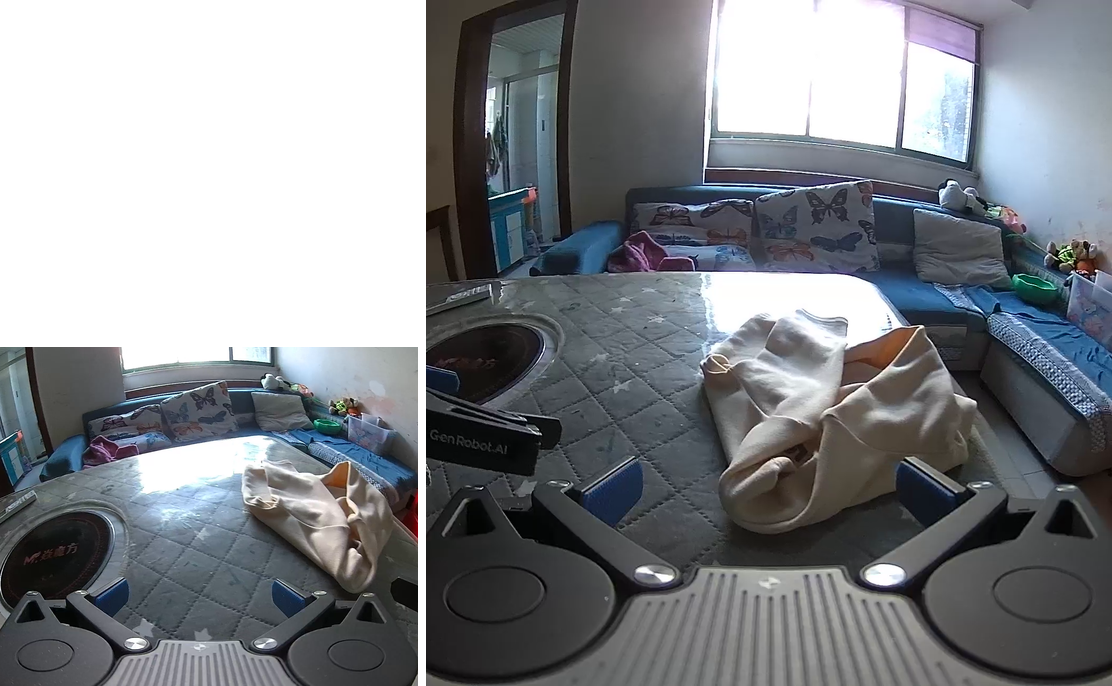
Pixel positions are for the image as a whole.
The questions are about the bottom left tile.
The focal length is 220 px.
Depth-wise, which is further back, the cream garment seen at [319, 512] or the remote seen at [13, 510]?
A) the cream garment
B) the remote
B
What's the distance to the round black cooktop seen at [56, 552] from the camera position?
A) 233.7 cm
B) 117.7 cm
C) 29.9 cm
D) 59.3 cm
C
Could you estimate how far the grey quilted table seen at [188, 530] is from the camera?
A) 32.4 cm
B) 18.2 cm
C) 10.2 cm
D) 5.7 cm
A
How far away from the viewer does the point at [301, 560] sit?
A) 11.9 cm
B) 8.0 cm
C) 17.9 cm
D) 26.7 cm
D
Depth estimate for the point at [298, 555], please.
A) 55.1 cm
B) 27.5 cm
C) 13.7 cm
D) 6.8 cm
B
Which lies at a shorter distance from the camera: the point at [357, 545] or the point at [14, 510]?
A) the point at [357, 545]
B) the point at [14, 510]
A
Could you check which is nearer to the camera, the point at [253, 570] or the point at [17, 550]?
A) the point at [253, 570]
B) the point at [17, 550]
A
